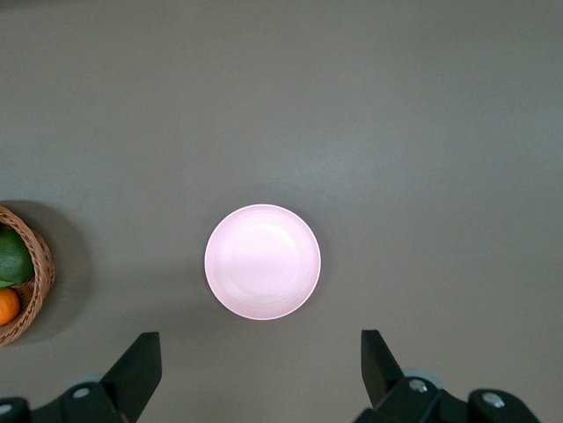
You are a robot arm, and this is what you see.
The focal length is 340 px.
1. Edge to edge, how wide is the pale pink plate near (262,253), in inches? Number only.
7.7
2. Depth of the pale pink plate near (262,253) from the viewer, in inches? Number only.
23.4
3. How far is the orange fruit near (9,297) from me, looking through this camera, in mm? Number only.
543
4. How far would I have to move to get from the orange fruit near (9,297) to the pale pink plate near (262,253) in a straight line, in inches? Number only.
16.3
